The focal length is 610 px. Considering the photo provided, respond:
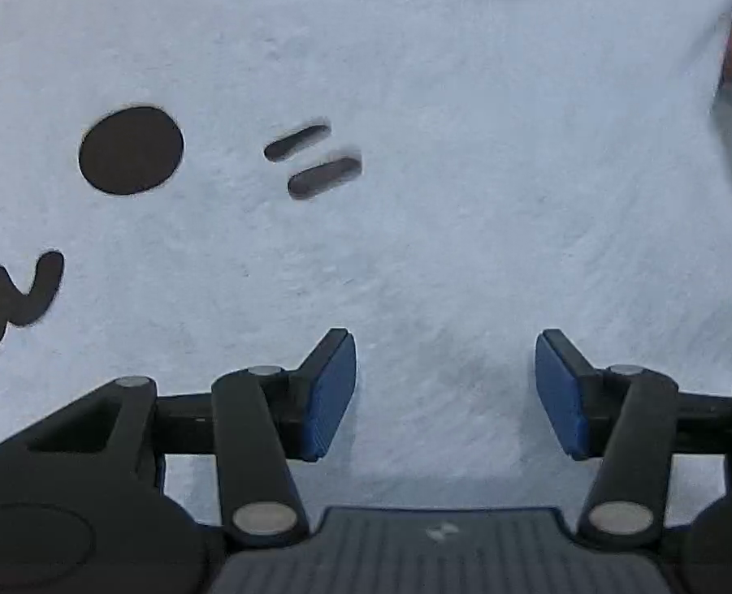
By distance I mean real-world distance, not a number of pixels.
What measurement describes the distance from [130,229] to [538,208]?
0.454ft

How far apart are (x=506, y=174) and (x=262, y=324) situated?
0.322 ft

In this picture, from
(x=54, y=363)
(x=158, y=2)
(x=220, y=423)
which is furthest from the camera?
(x=158, y=2)

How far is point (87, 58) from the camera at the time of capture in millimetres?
226

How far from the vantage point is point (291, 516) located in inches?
2.72

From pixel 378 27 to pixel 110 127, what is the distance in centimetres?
11.6

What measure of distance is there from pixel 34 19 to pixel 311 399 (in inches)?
9.62

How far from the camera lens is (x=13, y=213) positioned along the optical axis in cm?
19.4

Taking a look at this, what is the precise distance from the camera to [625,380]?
0.10 m

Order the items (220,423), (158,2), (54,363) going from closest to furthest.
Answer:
(220,423), (54,363), (158,2)

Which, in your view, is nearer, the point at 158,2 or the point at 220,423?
the point at 220,423

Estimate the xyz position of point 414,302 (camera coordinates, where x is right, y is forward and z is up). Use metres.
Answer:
(0.015, 0.186, -0.002)

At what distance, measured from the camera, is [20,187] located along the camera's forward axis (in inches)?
7.83

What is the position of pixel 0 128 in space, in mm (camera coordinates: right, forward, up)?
(-151, 210, 63)

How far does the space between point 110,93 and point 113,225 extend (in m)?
0.06

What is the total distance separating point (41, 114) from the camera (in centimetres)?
21.3

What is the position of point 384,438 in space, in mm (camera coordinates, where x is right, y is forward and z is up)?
(5, 168, -40)

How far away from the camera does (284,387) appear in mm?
111

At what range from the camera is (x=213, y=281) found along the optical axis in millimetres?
187

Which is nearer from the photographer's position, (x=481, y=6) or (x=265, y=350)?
(x=265, y=350)

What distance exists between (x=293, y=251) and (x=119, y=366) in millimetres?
66

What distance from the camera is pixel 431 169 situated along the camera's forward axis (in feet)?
0.68

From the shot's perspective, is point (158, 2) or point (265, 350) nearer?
point (265, 350)
